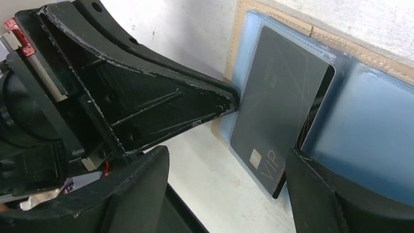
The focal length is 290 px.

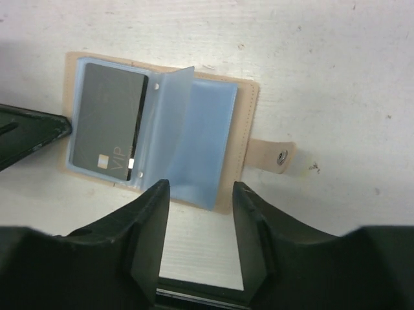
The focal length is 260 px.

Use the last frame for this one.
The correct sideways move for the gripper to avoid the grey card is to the right.
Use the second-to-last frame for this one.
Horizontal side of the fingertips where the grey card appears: right
